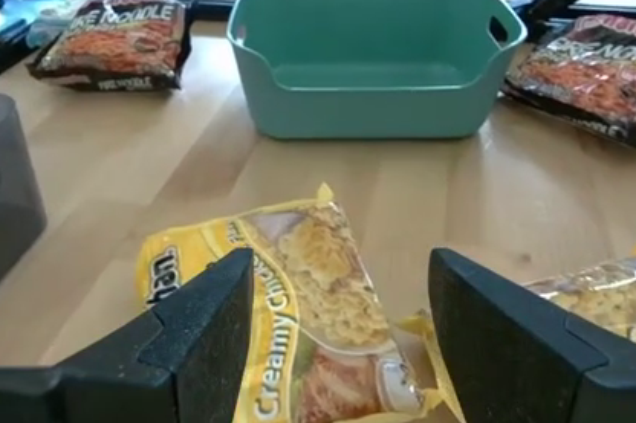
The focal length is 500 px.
[request] Estimate the left/right move needed to align the gripper with the yellow packet at (633, 295). (in mm)
[reply] right by 137
[request] Robot, how far forward along the tool axis is the yellow packet at (633, 295) from your fingertips, in mm? Just the number.
[reply] 86
[request] What is the up/down distance the TCP must travel in the tool frame to align with the yellow packet at (633, 295), in mm?
[reply] down by 64
